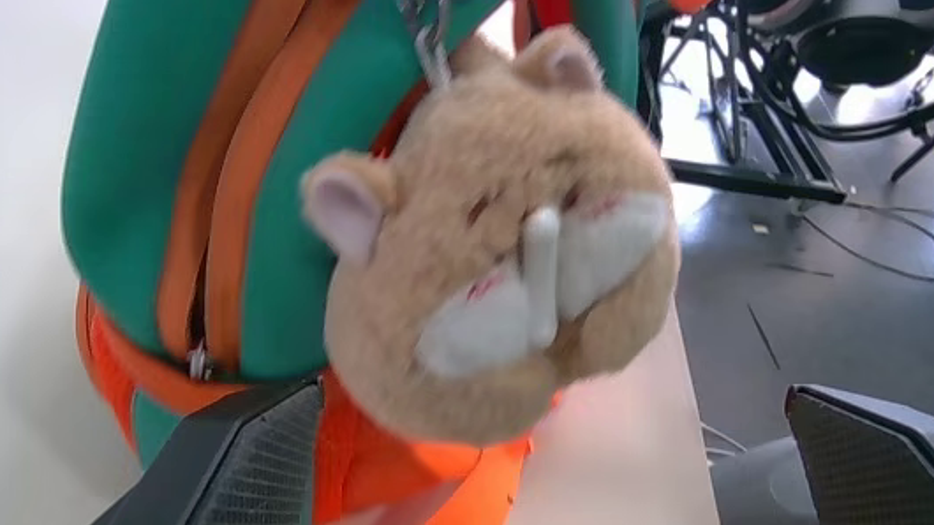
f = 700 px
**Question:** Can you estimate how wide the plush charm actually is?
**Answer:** 70mm

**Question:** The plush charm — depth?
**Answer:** 118mm

